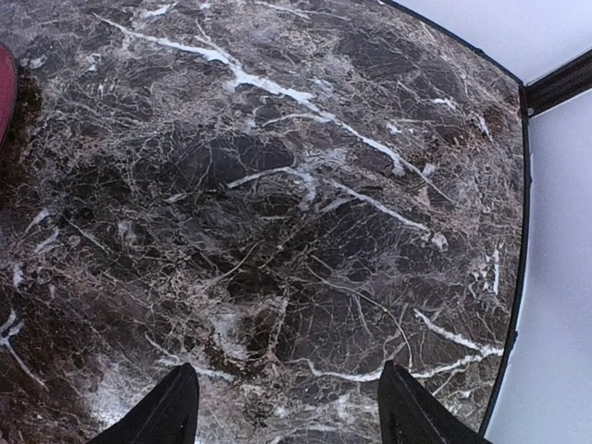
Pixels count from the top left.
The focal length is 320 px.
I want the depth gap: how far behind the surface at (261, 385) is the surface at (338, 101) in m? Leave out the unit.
0.037
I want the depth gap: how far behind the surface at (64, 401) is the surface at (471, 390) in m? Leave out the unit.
0.061
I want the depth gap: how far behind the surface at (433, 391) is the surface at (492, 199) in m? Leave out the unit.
0.035
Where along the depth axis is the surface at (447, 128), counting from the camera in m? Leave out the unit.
0.238
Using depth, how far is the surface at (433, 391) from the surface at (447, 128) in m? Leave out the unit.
0.215
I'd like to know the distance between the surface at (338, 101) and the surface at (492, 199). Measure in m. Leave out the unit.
0.161
